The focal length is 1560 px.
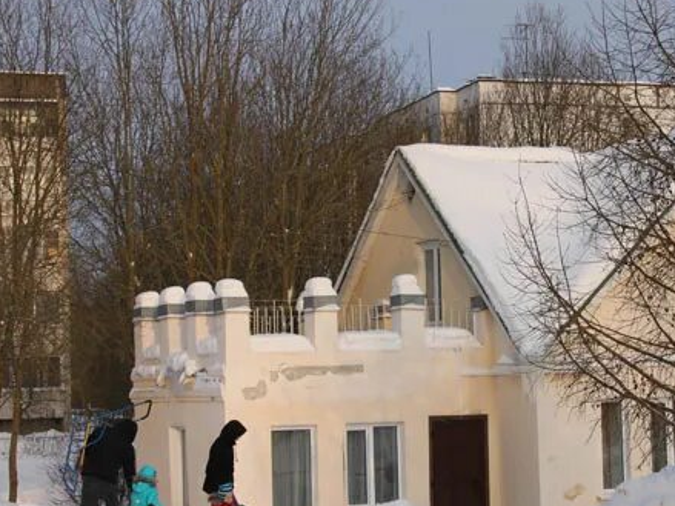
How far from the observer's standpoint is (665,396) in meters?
22.1

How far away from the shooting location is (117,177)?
41722 mm

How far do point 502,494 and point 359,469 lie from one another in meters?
2.56

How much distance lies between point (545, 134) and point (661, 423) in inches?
1477

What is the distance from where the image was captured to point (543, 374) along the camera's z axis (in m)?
24.5

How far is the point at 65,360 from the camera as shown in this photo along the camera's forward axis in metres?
42.9

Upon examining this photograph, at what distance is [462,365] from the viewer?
86.0 ft

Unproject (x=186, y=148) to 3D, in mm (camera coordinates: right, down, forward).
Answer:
(-3964, -2753, 41363)

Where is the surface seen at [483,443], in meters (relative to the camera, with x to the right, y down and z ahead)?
(2.48, 3.24, 26.26)

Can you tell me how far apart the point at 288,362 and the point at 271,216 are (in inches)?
628

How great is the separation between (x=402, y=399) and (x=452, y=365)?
112 centimetres

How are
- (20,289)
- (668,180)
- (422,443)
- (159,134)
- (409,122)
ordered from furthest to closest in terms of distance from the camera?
(409,122) > (159,134) > (20,289) > (422,443) > (668,180)

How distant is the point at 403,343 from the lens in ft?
84.7

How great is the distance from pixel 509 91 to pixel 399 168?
959 inches

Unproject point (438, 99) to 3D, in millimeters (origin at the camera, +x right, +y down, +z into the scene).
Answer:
(3915, -5928, 60036)

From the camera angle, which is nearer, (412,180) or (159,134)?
(412,180)

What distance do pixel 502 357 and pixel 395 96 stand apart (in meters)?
23.4

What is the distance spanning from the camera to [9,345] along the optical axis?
36.0m

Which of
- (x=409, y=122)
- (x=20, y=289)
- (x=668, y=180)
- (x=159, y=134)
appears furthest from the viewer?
(x=409, y=122)

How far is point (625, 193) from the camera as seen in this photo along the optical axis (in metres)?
13.7

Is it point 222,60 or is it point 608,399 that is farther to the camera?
point 222,60

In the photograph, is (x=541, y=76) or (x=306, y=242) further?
(x=541, y=76)

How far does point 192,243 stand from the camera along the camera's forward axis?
39.7 meters
